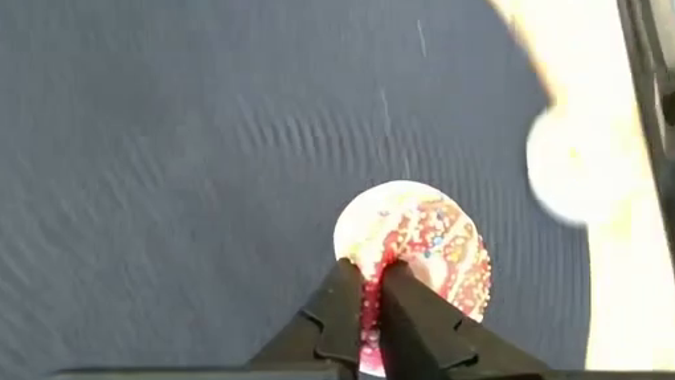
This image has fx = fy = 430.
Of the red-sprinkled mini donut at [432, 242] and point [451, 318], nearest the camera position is point [451, 318].
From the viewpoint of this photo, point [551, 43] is 25.1 cm away.
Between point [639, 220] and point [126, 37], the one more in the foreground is point [126, 37].
